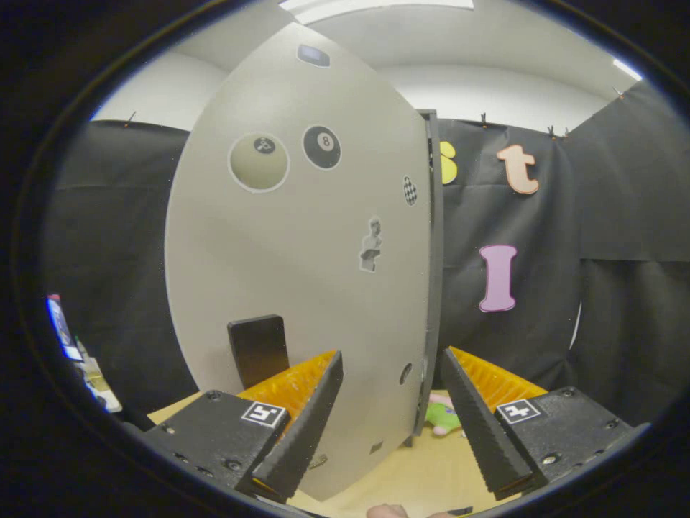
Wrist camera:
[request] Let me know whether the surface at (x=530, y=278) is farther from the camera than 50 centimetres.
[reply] Yes.
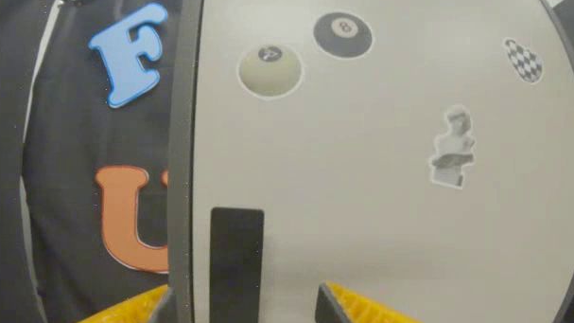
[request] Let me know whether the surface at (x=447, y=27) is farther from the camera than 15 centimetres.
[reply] Yes.
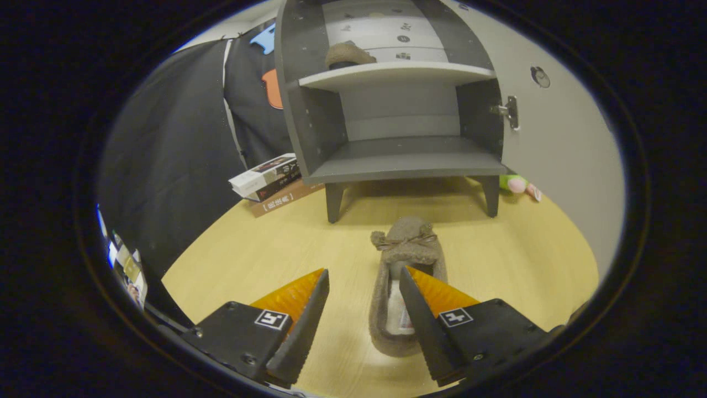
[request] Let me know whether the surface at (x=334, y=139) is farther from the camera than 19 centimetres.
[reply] Yes.
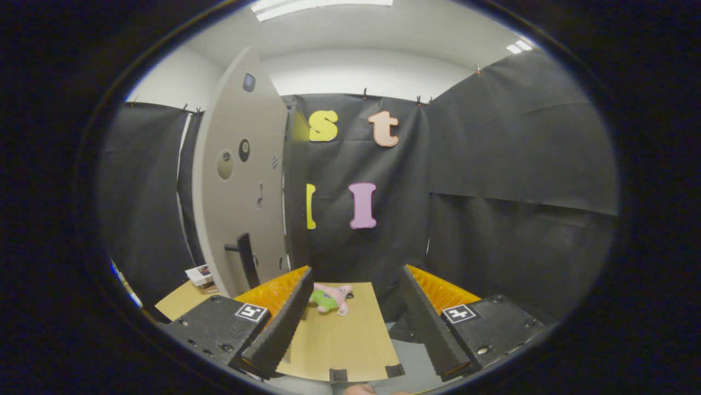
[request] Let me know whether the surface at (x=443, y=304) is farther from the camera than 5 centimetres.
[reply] Yes.
